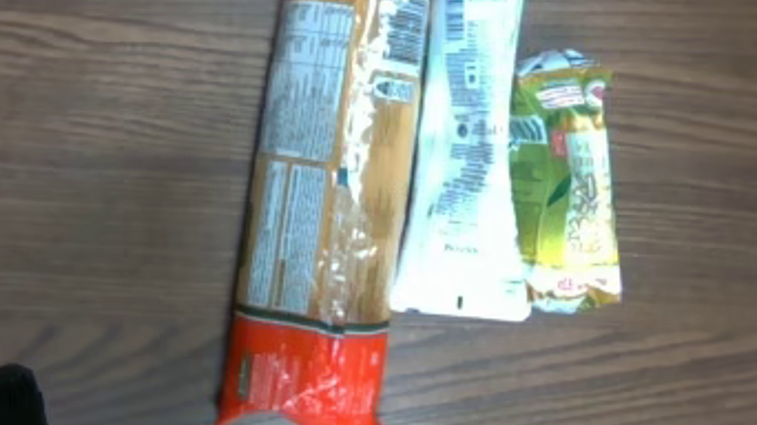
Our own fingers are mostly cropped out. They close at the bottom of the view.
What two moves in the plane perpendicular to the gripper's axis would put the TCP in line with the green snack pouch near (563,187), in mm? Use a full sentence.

The sideways and vertical offset from the gripper's axis to the green snack pouch near (563,187) is 80 millimeters right and 107 millimeters down.

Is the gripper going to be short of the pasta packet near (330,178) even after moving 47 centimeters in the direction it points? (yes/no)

no

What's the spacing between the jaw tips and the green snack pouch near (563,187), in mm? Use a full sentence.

The distance from the fingertips to the green snack pouch near (563,187) is 291 millimeters.

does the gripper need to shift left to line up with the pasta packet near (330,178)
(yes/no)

yes

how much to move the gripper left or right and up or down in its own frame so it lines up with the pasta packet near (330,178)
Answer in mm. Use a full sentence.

The in-plane displacement from the gripper axis to the pasta packet near (330,178) amounts to 39 millimeters left and 97 millimeters down.

